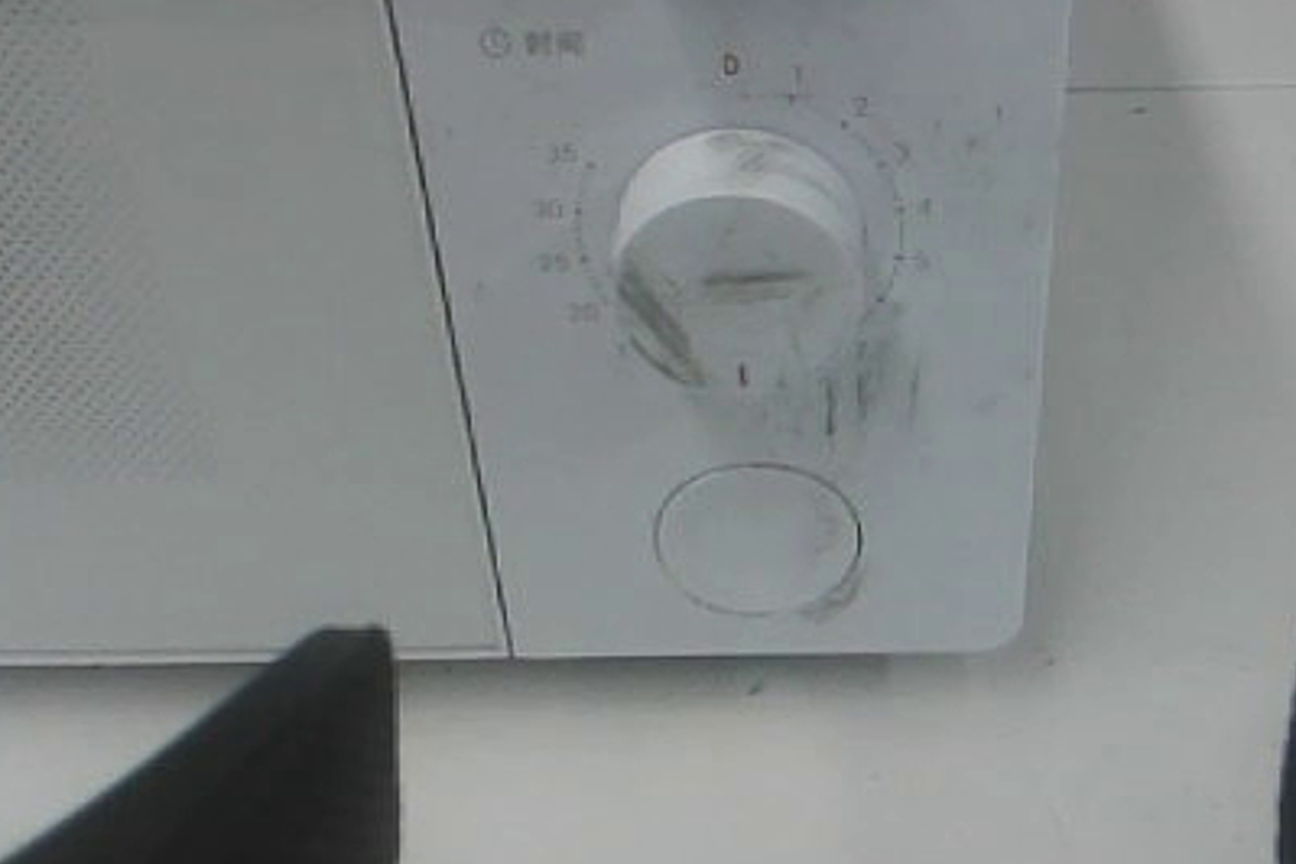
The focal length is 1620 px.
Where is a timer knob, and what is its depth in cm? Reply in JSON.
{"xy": [745, 251], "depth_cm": 22.6}
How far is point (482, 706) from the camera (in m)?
0.309
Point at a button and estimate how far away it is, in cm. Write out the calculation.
Location: (758, 544)
Endpoints: (657, 542), (859, 542)
Span in the image = 859 - 657 = 202 px
Physical span ≈ 3.5 cm
Depth = focal length × physical span / span in the image = 1620 × 3.5 / 202 = 28.1 cm
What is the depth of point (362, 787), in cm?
10.9
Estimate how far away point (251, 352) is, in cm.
25.8
